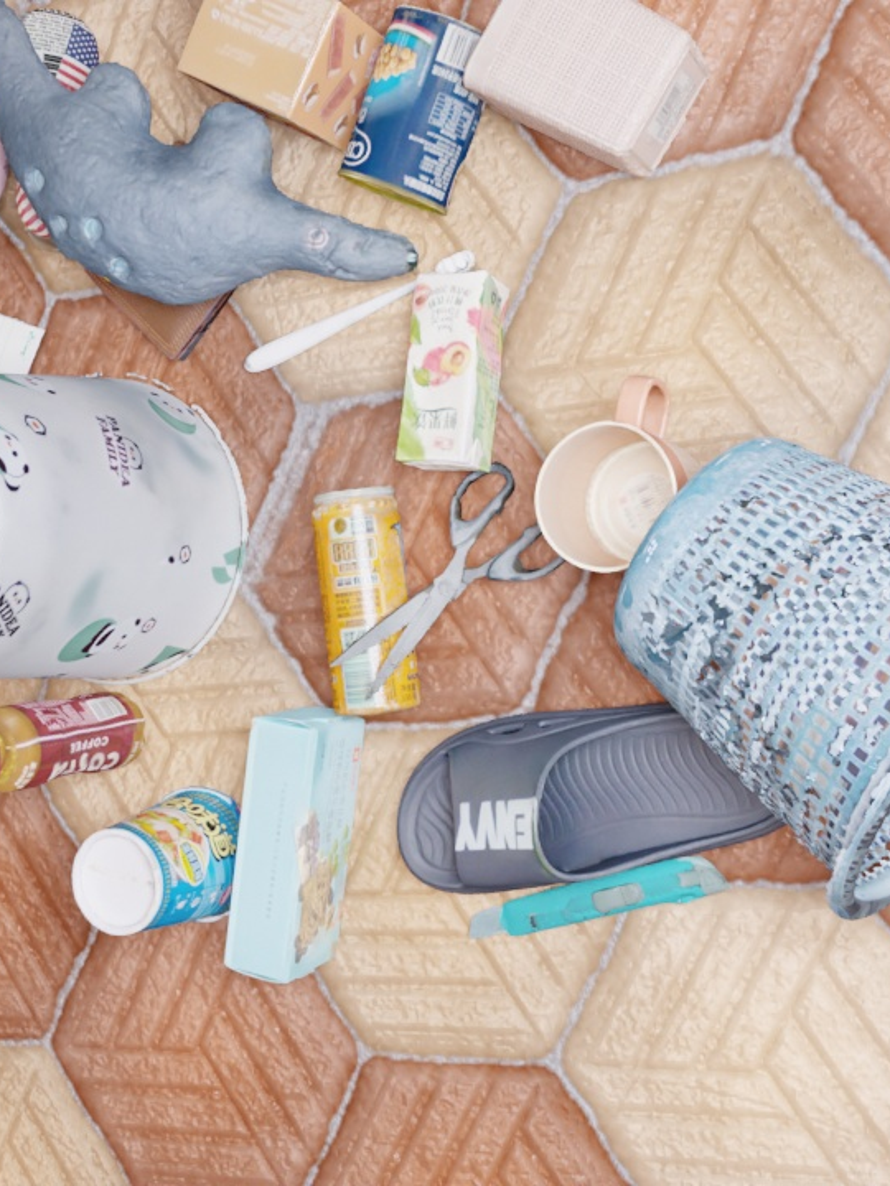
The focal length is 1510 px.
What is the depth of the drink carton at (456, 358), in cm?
96.2
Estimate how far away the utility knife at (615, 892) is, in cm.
95.5
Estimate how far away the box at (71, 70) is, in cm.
106.8
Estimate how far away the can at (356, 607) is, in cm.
99.0
